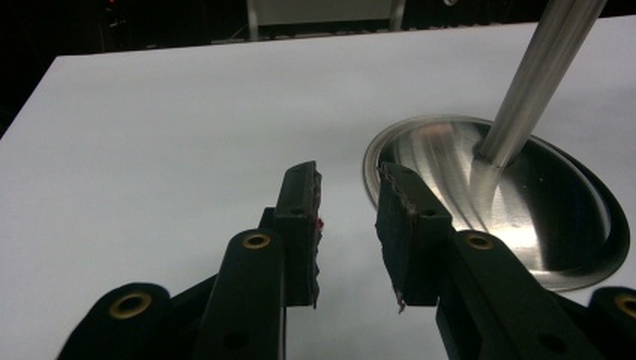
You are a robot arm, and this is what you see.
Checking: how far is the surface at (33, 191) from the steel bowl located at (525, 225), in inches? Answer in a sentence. A straight line from the surface at (33, 191) to the steel bowl located at (525, 225) would be 10.7 in long.
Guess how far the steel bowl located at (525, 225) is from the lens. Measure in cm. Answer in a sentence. The steel bowl located at (525, 225) lies at roughly 17.3 cm from the camera.
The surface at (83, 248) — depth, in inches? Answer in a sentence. In this image, the depth of the surface at (83, 248) is roughly 6.2 in.
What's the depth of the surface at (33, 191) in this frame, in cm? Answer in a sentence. From the viewpoint of this photo, the surface at (33, 191) is 18.3 cm away.
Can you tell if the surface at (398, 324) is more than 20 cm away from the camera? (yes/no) No.
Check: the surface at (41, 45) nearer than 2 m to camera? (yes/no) Yes.
